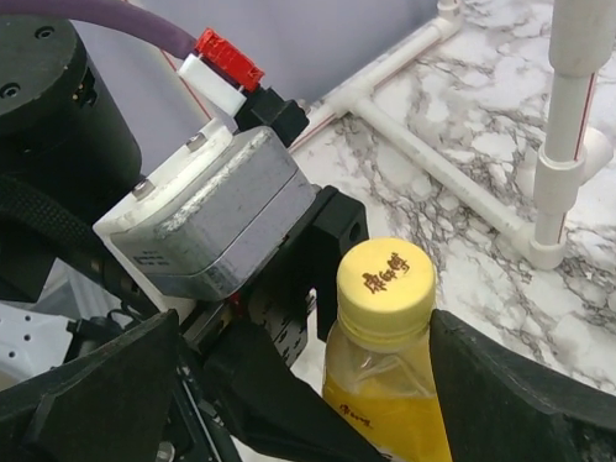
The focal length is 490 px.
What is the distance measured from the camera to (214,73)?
5.01 inches

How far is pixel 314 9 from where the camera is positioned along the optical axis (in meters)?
0.72

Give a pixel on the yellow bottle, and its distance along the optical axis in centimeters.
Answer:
[394, 455], 19.1 centimeters

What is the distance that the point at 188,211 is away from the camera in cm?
10.6

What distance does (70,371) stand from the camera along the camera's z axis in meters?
0.10

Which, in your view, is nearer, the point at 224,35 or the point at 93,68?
the point at 93,68

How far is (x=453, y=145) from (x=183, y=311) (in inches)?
21.18

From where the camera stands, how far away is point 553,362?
44.2cm

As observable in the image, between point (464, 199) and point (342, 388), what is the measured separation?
0.43 metres

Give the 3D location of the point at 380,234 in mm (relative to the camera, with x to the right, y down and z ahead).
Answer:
(89, 4, 590)

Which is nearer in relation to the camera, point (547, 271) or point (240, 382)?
point (240, 382)

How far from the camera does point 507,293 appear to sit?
19.49 inches

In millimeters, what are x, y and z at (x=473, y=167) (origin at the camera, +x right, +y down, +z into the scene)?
(204, -78, 596)

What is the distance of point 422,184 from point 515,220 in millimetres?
136

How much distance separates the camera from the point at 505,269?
0.51 metres

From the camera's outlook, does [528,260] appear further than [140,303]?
Yes

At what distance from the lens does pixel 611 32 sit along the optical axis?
0.871ft

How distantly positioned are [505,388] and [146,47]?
649 mm
